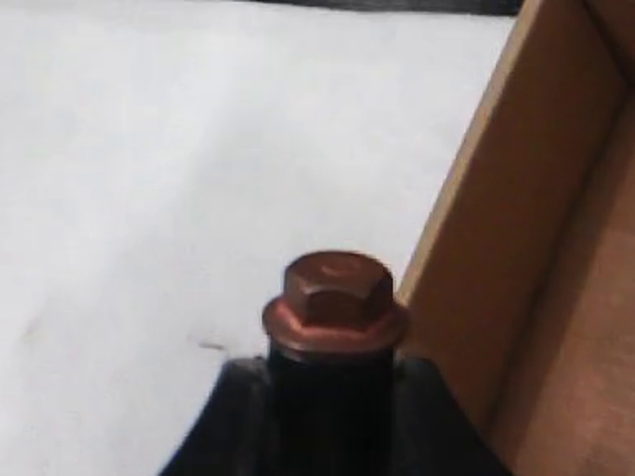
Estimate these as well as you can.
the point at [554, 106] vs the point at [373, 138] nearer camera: point at [554, 106]
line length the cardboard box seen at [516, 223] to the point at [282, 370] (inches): 4
